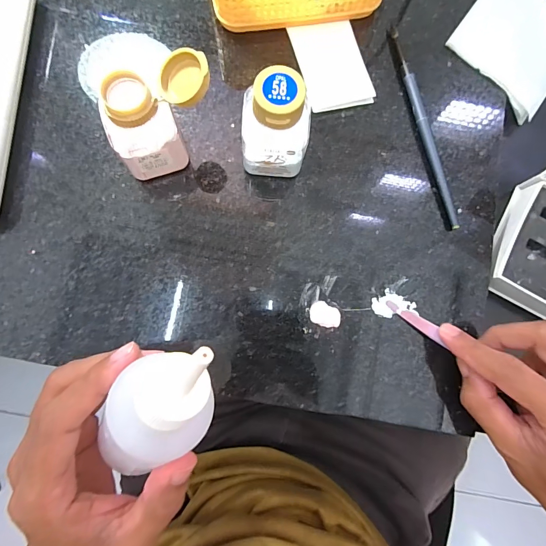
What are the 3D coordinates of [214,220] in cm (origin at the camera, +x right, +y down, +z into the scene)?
(-4.2, -3.8, 25.6)

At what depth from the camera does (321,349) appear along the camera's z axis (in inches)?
9.74

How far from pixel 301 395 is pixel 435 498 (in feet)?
1.23

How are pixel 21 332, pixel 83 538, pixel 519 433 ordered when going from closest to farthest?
pixel 83 538
pixel 519 433
pixel 21 332

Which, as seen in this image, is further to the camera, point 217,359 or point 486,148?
point 486,148

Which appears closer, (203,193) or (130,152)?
(130,152)

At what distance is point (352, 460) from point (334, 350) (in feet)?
0.91

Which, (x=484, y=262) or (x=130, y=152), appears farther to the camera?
(x=484, y=262)

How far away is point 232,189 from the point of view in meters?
0.26

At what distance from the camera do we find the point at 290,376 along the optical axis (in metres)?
0.24

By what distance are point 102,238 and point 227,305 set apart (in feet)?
0.32

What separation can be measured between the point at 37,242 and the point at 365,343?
0.24 m

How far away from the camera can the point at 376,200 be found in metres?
0.27

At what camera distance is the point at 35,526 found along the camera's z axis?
0.534 feet

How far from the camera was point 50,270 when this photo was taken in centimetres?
24.4

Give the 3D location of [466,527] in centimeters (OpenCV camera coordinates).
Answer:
(29.8, 39.1, 55.3)

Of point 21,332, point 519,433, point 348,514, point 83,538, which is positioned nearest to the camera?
point 83,538

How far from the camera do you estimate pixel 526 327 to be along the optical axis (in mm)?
216

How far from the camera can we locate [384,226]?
262 mm

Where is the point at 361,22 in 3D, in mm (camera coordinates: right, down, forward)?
(70, -197, 284)

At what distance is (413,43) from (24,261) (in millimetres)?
330

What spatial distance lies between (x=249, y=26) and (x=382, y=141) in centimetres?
13.2

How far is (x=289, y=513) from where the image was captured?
1.210 feet
